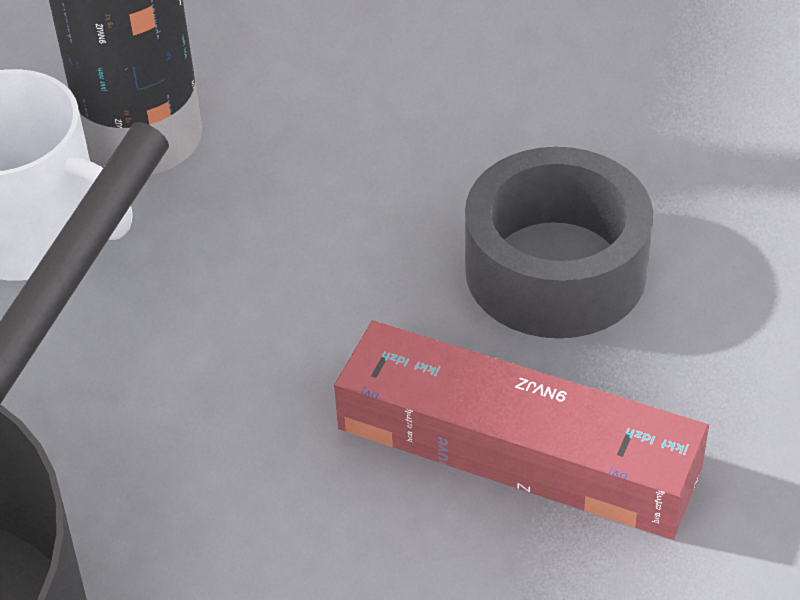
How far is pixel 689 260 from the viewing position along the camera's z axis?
1.023 m

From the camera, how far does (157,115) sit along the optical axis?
1053mm

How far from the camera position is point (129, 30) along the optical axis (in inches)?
39.41

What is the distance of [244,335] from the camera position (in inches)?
39.18

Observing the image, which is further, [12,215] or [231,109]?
[231,109]

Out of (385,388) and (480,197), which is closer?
(385,388)

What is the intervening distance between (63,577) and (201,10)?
52.3 centimetres

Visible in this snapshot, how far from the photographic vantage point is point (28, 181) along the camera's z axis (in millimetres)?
975

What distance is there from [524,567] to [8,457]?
260mm

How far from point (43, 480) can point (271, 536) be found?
135 millimetres

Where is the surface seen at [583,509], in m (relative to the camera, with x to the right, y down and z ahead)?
(0.094, 0.107, 0.907)

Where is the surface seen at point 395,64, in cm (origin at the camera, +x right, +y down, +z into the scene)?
(-0.3, -15.3, 114.6)

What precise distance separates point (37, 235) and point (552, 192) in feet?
0.973

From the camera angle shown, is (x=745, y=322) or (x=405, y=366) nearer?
(x=405, y=366)

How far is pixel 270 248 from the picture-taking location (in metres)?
1.040

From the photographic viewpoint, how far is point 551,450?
0.886 m

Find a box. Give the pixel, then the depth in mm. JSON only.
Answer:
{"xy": [522, 428], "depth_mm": 896}

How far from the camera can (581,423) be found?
89.7cm
